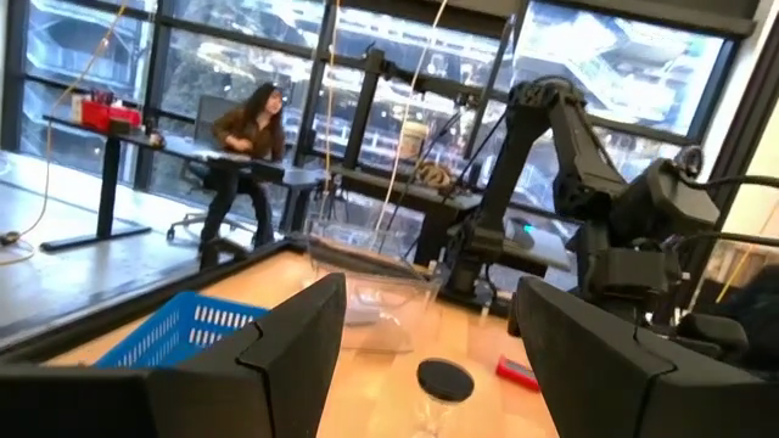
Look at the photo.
Align with the blue basket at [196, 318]: left or right? -> left
How far in front of the tool tip does the blue basket sit along the tool axis, ignoring sideways offset? -> 10.4 in
